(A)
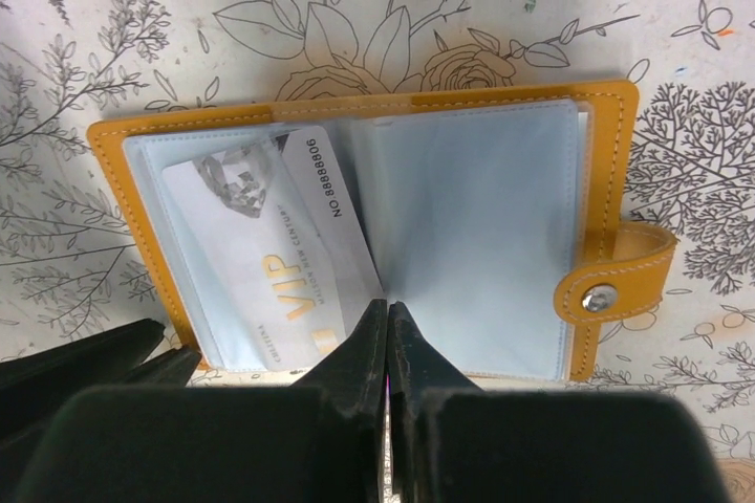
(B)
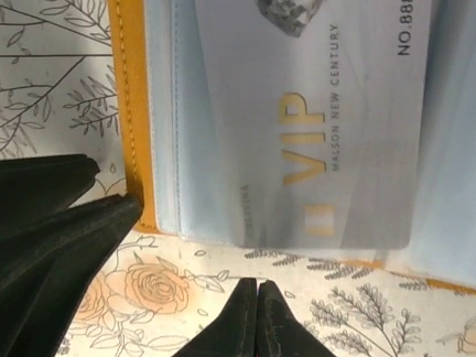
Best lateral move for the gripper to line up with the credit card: right.
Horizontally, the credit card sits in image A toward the left.
